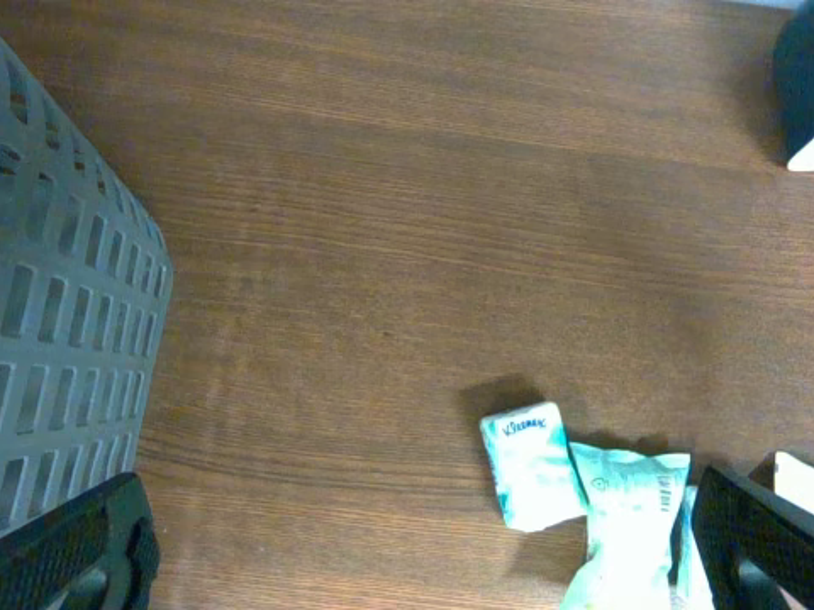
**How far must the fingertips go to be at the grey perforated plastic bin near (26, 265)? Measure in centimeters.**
20.1 centimeters

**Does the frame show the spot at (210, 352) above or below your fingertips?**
above

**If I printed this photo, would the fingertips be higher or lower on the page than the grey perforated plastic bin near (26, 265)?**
lower

